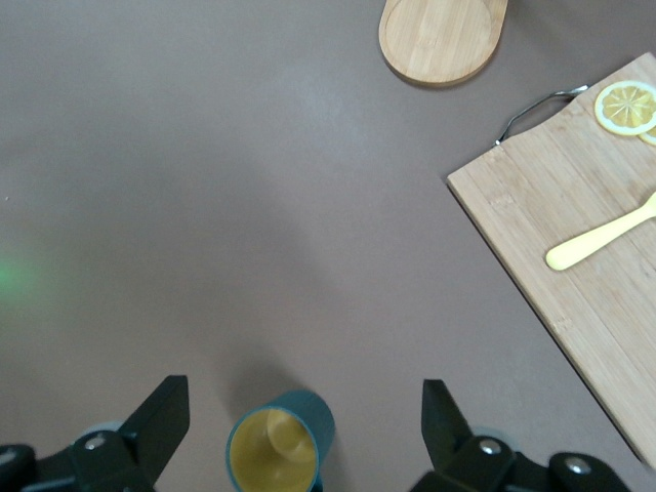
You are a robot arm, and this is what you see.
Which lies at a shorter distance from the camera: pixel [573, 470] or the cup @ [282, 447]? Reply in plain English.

It looks like pixel [573, 470] is nearer.

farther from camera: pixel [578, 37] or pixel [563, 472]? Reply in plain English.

The farther one is pixel [578, 37].

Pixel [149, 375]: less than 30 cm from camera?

No.

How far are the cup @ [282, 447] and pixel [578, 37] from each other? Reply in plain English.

Approximately 55.2 cm.

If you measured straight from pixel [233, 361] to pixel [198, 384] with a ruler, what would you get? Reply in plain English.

Straight line: 4.9 cm.

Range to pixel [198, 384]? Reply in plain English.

It's roughly 44.9 cm from the lens.

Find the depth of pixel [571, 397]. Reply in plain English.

I'd estimate 38.2 cm.

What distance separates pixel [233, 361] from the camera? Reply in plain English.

Around 44.7 cm.

